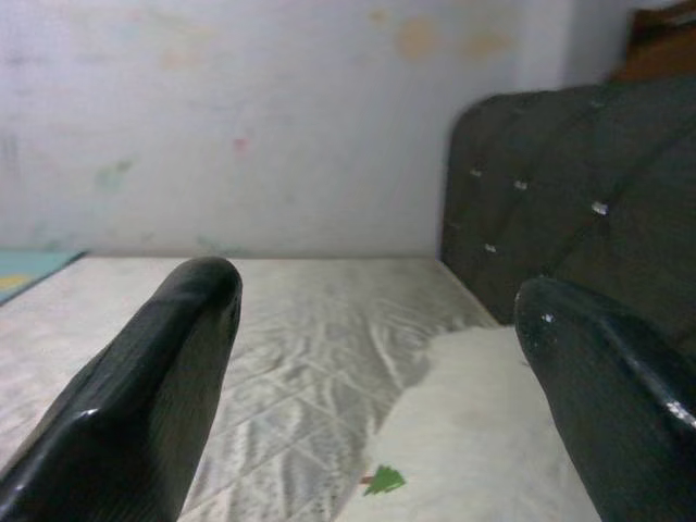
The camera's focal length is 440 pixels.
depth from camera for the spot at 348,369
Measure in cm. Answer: 88.4
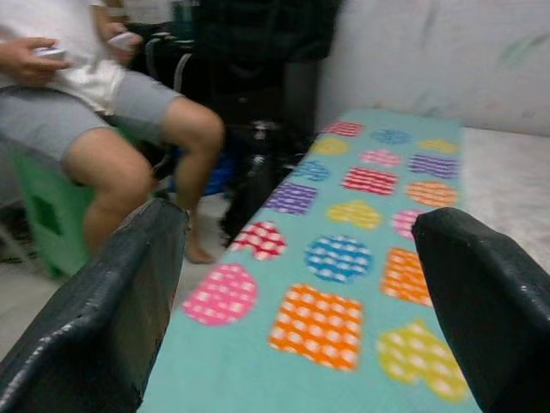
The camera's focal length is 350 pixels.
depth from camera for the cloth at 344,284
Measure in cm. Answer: 61.0
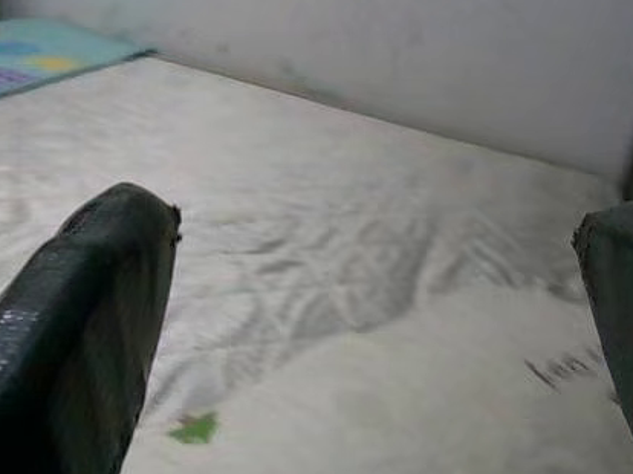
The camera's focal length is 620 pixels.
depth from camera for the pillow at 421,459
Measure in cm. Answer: 41.3
